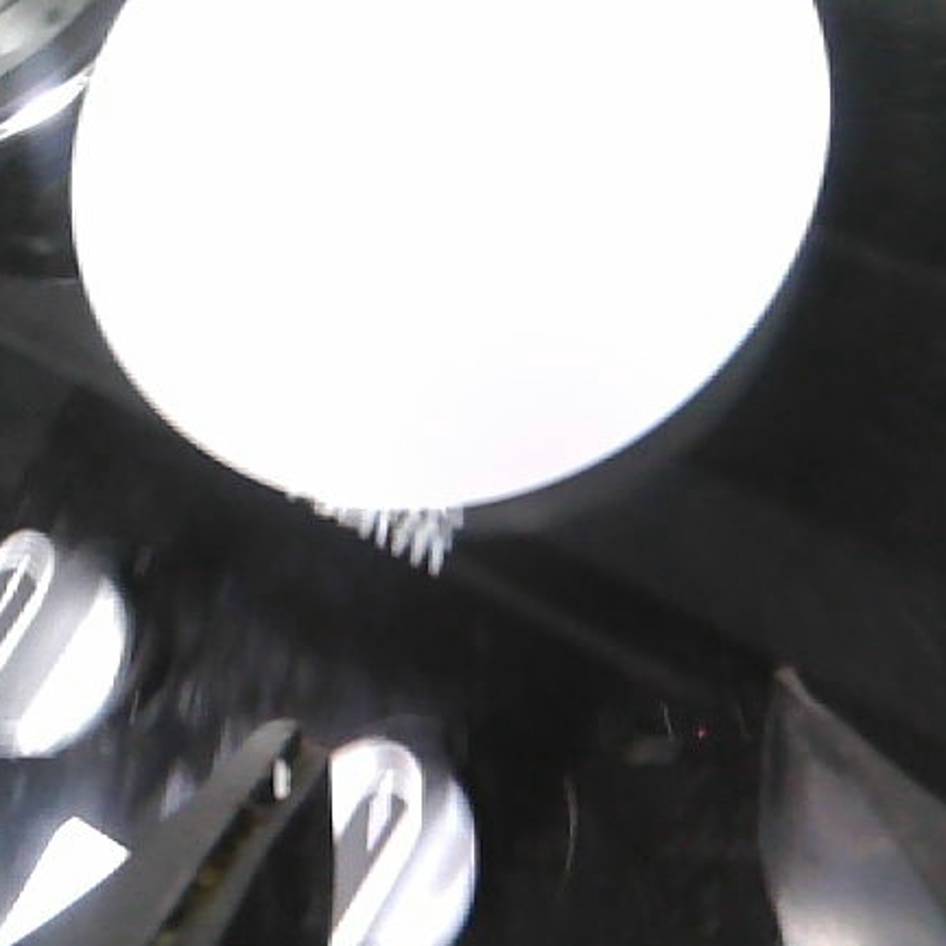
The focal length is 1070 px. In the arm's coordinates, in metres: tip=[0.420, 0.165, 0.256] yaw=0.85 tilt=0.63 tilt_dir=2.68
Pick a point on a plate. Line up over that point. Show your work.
Plate: pixel (453, 230)
Spot straight below the gripper: (652, 780)
Error right in the image ~ -0.042 m
Error up in the image ~ 0.132 m
Image right, in the arm's axes = (cos(yaw), sin(yaw)) = (cos(0.85), sin(0.85)) = (0.660, 0.751)
Image up, in the arm's axes = (-sin(yaw), cos(yaw)) = (-0.751, 0.660)
Move = error right * image right + error up * image up = -0.042 * (0.660, 0.751) + 0.132 * (-0.751, 0.660) = (-0.127, 0.056) m
New position = tip + move = (0.420, 0.165) + (-0.127, 0.056) = (0.293, 0.221) m
Distance to move = sqrt((-0.127)**2 + 0.056**2) = 0.139 m
Lined up to begin with (within 0.02 m)? 0.139 >= 0.02, so no
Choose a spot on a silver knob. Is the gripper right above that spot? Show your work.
Silver knob: pixel (387, 855)
Spot straight below the gripper: (652, 780)
Error right in the image ~ -0.048 m
Error up in the image ~ -0.013 m
Image right, in the arm's axes = (cos(yaw), sin(yaw)) = (cos(0.85), sin(0.85)) = (0.660, 0.751)
Image up, in the arm's axes = (-sin(yaw), cos(yaw)) = (-0.751, 0.660)
Move = error right * image right + error up * image up = -0.048 * (0.660, 0.751) + (-0.013) * (-0.751, 0.660) = (-0.022, -0.045) m
New position = tip + move = (0.420, 0.165) + (-0.022, -0.045) = (0.398, 0.120) m
Distance to move = sqrt((-0.022)**2 + (-0.045)**2) = 0.050 m
Lined up (within 0.02 m)? 0.050 >= 0.02, so no
